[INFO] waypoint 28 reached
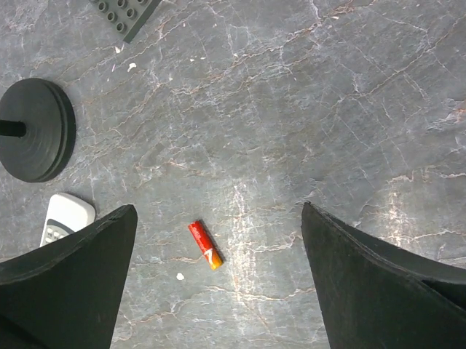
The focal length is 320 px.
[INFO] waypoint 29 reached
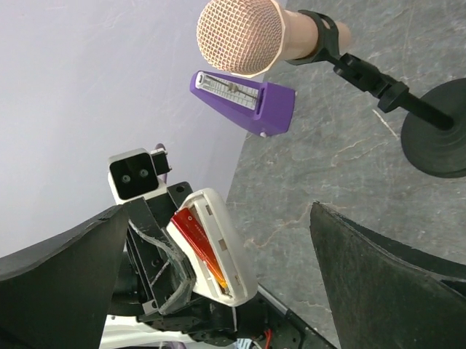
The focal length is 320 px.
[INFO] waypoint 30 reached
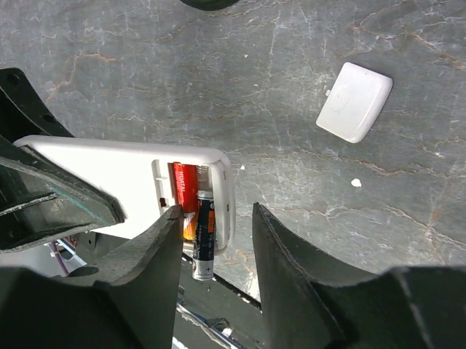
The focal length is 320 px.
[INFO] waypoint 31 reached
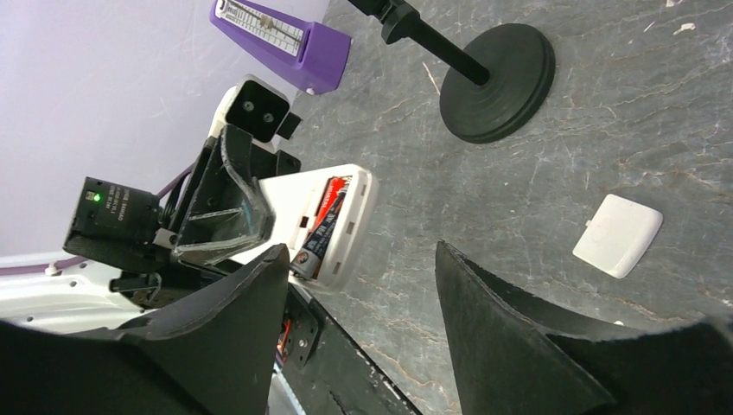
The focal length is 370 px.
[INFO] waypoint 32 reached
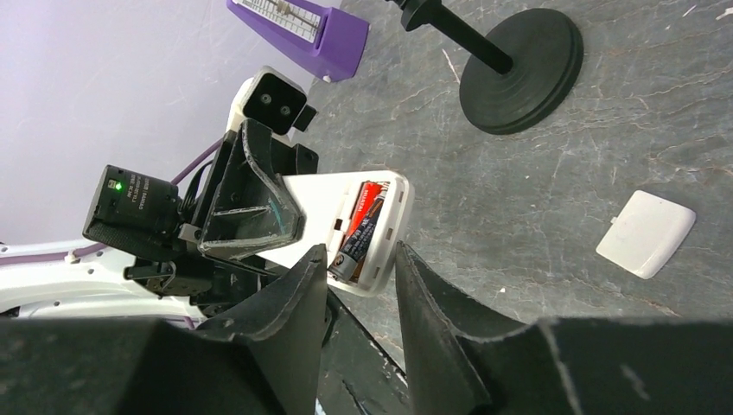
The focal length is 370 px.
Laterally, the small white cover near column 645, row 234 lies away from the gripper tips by 17.8cm to the right.
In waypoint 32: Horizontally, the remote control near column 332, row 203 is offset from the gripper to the left.
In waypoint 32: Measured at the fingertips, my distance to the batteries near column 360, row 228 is 1.2cm.
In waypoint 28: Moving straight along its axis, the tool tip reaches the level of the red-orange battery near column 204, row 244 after 4.1cm.
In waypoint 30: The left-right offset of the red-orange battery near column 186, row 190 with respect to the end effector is 1.5cm to the left.
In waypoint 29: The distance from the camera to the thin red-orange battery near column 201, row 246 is 15.5cm.
